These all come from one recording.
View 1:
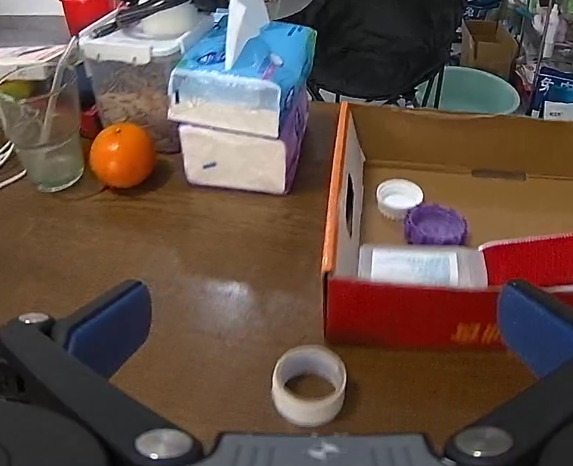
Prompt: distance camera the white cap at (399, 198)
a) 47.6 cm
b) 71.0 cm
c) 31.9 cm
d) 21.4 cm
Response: a

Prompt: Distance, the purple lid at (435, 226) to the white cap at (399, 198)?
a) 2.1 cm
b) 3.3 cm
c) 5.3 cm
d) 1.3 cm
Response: c

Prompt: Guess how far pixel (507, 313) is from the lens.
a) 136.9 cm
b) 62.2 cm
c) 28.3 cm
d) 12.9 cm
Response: d

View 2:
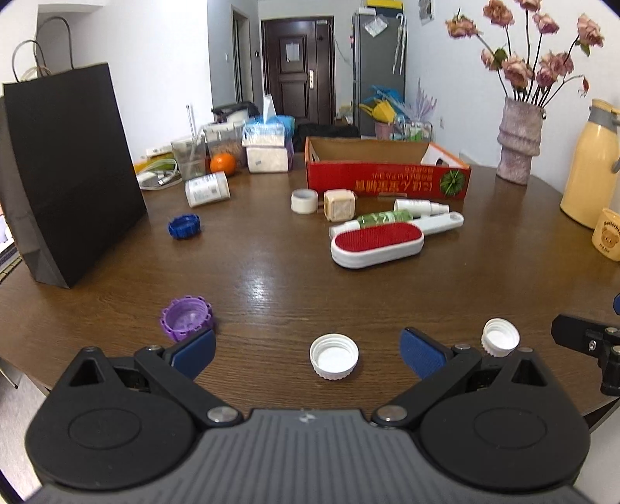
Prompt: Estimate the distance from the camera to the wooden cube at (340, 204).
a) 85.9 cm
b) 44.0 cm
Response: b

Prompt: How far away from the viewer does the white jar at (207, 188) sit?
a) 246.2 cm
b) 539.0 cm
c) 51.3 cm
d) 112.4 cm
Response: c

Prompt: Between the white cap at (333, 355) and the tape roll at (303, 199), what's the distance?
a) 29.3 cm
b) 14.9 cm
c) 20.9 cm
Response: a

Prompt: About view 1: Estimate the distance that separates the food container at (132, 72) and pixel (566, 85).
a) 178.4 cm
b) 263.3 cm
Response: a

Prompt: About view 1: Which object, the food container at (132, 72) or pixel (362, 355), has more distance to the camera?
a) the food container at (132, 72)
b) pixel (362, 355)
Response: a

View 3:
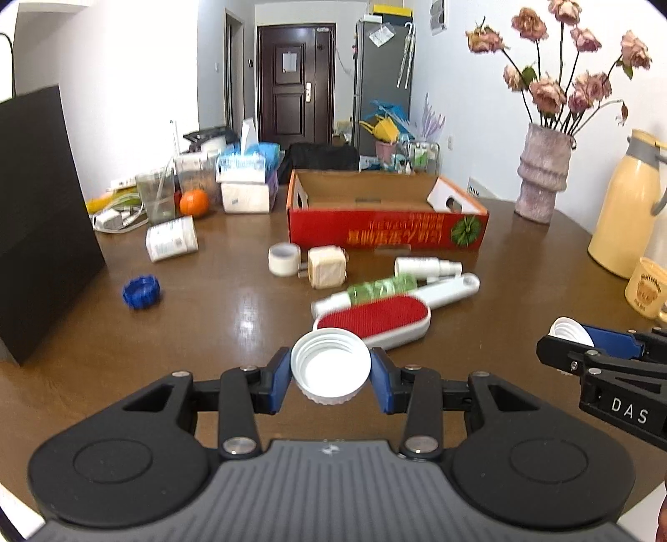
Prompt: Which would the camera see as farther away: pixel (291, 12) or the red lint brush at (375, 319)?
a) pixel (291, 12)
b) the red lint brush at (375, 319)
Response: a

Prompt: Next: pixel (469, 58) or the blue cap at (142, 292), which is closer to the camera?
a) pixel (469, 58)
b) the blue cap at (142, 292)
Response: b

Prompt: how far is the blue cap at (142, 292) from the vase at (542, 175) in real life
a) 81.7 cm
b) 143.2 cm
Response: a

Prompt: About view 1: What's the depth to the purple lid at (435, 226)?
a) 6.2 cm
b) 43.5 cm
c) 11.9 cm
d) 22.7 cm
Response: b

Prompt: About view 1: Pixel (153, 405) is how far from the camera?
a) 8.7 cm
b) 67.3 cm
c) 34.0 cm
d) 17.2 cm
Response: c

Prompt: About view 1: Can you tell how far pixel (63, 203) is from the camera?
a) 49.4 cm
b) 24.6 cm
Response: a

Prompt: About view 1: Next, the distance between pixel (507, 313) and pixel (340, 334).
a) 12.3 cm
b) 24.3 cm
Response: b

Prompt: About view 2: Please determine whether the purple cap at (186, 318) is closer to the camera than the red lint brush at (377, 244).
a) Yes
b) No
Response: a

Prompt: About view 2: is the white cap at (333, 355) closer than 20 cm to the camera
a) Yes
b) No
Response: b

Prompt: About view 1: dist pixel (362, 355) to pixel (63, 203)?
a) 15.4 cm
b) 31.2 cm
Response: b

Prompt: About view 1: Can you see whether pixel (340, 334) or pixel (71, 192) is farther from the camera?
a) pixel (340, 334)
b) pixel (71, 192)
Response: b

